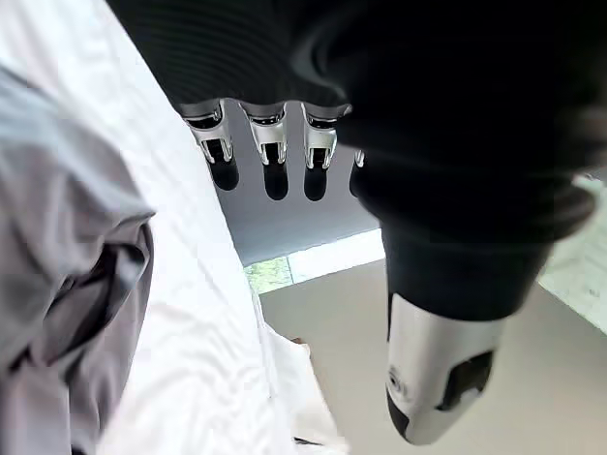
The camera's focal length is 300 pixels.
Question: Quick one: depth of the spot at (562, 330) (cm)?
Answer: About 136.5 centimeters.

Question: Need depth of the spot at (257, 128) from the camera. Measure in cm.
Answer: It's roughly 16.0 centimeters from the lens.

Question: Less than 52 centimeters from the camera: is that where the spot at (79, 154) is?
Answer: Yep.

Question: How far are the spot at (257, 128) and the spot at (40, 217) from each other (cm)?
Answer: Close to 13.5 centimeters.

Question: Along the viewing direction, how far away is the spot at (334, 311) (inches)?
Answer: It's 59.5 inches away.

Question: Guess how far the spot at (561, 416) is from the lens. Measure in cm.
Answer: Roughly 106.7 centimeters.

